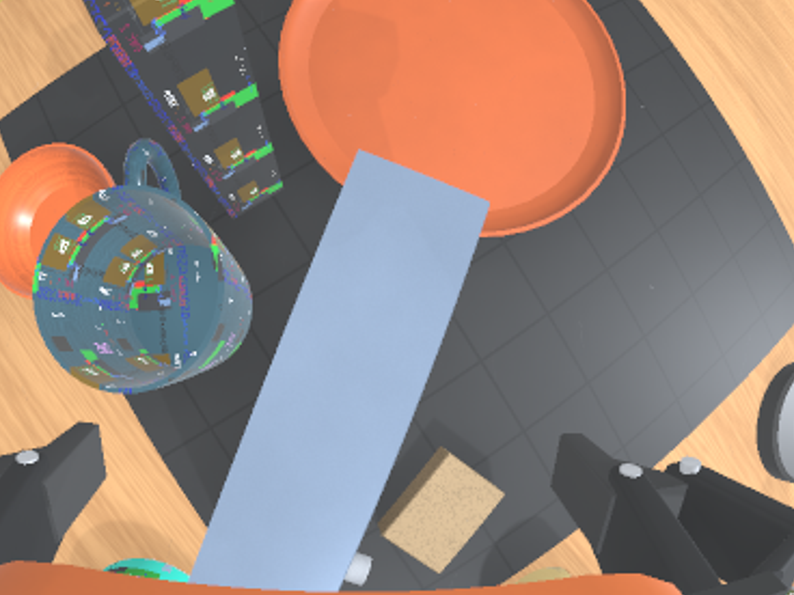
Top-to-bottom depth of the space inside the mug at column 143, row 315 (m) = 0.100
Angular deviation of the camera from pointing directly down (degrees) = 9
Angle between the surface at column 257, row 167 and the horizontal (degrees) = 90
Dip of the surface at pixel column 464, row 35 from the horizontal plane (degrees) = 0
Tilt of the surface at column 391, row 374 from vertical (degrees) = 90
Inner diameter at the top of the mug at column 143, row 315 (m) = 0.076
